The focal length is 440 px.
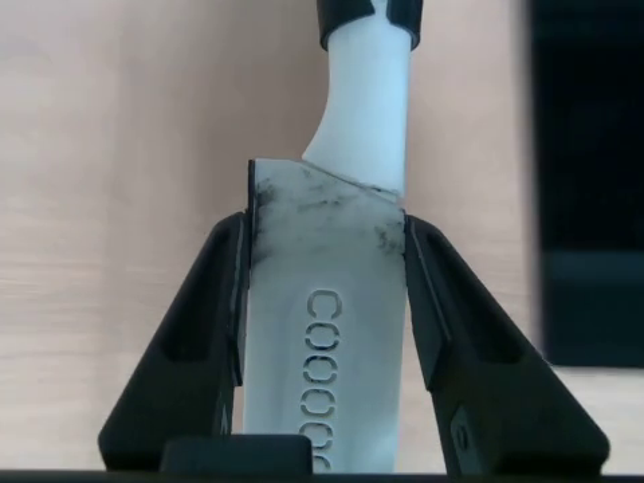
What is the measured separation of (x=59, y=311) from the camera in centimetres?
21.6

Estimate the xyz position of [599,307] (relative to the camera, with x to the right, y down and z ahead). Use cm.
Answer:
(13.2, 3.2, 21.6)

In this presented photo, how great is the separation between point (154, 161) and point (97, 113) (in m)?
0.046

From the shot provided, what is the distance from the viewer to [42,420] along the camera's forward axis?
205 mm

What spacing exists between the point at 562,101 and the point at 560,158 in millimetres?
32

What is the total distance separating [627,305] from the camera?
0.217 meters

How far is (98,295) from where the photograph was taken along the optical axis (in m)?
0.217

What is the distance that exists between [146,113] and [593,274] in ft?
0.804

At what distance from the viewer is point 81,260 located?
22.1 cm

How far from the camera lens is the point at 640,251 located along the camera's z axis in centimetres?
22.1

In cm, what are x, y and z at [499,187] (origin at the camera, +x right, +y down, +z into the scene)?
(9.0, -2.7, 22.8)

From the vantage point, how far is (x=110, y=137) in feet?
0.767

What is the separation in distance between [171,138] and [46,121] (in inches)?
2.93

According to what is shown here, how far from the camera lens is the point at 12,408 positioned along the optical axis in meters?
0.207

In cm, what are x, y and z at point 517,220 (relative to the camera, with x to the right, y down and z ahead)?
(9.7, -1.0, 22.4)

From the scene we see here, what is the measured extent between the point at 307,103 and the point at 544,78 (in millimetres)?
125

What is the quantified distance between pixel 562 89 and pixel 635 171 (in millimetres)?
55

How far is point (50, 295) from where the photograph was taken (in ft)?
0.712
